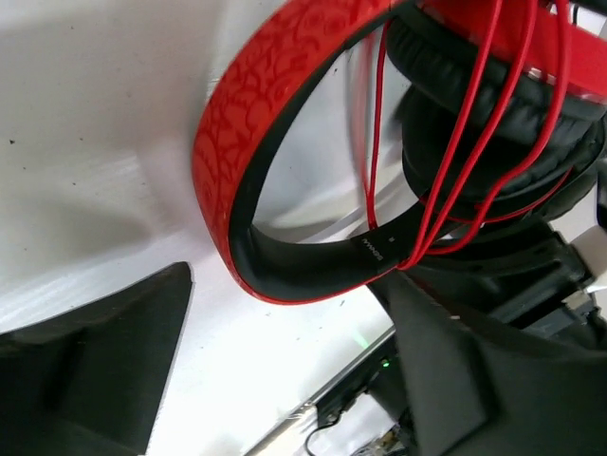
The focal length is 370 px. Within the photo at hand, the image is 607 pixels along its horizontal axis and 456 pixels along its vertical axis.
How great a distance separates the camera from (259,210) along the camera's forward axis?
18.5 centimetres

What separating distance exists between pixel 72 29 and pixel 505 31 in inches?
5.03

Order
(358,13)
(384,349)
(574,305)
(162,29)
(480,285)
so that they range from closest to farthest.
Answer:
(358,13), (162,29), (574,305), (480,285), (384,349)

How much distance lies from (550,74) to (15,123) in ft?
0.531

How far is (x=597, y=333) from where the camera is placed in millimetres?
209

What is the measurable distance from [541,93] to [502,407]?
0.352 feet

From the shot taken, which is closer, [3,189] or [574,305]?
[3,189]

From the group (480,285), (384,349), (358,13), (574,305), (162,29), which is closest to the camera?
(358,13)

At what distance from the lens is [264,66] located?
0.338ft

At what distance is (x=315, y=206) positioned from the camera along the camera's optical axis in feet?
0.703

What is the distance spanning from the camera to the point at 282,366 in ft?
1.008

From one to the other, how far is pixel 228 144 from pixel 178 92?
33mm

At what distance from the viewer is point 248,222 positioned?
0.411 ft

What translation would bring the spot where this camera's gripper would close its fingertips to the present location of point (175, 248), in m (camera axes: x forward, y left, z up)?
(0.015, 0.050, 0.009)

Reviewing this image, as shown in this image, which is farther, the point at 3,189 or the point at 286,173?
the point at 286,173

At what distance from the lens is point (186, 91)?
0.128 m

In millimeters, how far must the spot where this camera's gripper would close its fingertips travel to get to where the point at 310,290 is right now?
34

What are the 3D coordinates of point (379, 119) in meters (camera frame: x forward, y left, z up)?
(0.199, -0.041, 0.060)

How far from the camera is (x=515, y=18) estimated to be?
117mm

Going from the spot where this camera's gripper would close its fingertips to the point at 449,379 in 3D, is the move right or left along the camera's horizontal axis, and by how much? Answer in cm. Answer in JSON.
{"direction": "right", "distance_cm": 3.7}

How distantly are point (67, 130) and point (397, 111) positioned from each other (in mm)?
168

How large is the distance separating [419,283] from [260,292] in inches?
2.65

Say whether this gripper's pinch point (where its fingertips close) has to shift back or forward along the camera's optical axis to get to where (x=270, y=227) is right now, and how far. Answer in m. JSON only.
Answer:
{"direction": "forward", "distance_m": 0.050}

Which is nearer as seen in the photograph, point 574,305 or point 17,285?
point 17,285

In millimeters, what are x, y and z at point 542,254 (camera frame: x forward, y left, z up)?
(191, -124, -12)

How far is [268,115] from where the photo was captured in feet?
0.331

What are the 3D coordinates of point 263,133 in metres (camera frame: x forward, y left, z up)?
(0.102, 0.011, 0.027)
